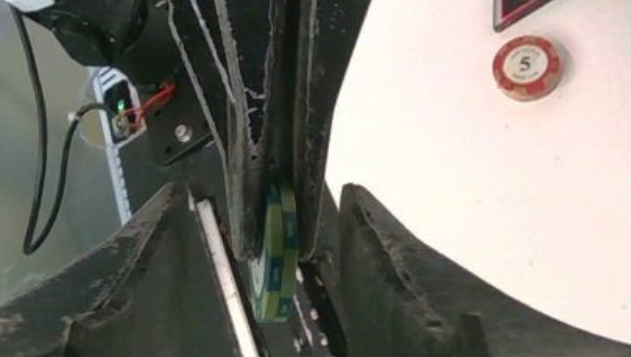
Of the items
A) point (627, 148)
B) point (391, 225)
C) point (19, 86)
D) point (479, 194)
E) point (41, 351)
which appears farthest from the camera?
point (19, 86)

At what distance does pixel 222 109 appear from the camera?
0.181m

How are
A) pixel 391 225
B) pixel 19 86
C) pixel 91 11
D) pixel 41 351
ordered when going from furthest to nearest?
pixel 19 86 → pixel 91 11 → pixel 391 225 → pixel 41 351

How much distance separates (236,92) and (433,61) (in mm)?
335

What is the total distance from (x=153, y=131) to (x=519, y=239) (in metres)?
0.305

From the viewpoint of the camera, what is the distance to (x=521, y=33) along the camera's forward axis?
1.458 ft

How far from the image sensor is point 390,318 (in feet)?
0.286

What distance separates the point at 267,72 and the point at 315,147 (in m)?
0.022

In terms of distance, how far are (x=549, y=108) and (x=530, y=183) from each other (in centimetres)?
4.9

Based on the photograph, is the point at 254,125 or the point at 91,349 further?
the point at 254,125

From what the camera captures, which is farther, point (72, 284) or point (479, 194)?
point (479, 194)

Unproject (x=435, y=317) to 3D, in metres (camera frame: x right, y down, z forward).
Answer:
(0.013, 0.016, 0.079)

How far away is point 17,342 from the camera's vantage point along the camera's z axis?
2.61 inches

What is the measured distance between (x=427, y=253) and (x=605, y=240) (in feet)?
1.023

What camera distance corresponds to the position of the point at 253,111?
15.2 centimetres

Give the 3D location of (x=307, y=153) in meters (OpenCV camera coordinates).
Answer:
(-0.002, -0.006, 0.158)

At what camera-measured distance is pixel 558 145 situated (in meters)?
0.409

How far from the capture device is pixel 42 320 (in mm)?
75

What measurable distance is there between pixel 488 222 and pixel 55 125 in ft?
1.373

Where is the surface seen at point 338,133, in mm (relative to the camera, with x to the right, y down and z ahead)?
(16, -33, 483)

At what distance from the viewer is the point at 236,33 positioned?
0.144 m

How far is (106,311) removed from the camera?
0.260ft

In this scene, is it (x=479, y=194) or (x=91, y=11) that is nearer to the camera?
(x=479, y=194)
